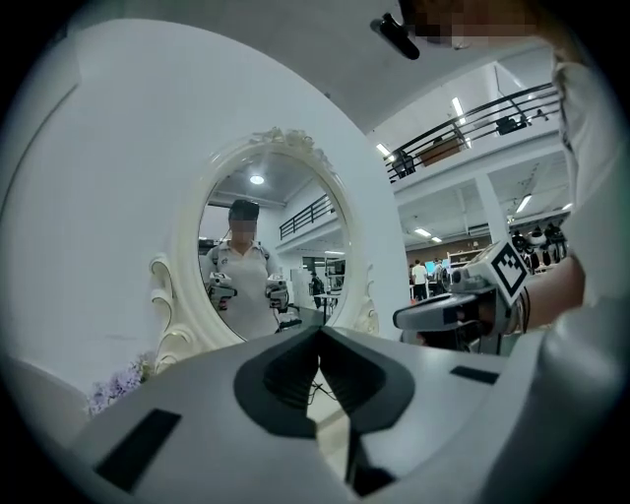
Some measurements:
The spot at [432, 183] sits 214.3 centimeters from the camera.
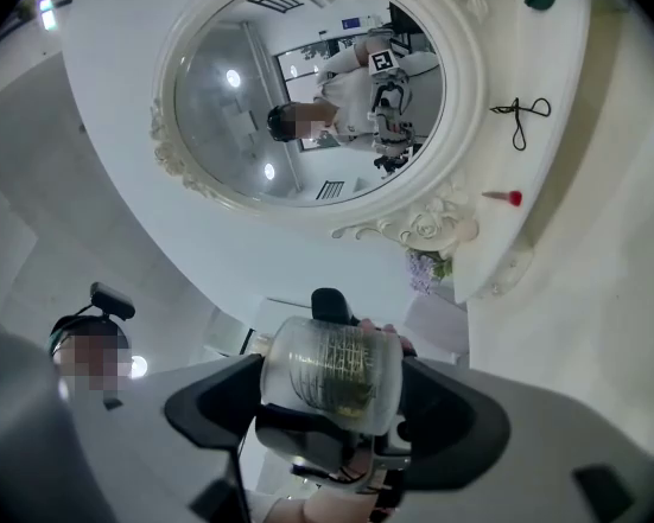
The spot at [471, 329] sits 39.9 centimeters from the camera.
